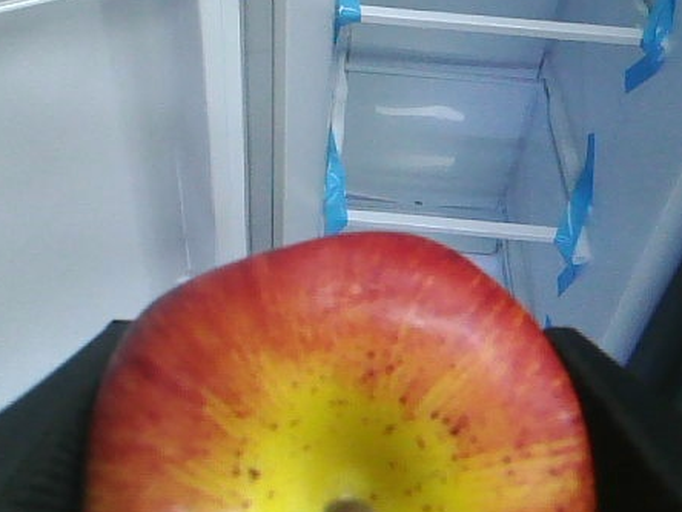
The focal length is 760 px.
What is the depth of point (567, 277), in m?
0.914
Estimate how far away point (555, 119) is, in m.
1.005
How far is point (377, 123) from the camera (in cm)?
116.8
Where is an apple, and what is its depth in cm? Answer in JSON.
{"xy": [340, 406], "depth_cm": 8.8}
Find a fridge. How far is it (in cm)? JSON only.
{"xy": [152, 63], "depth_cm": 44.1}
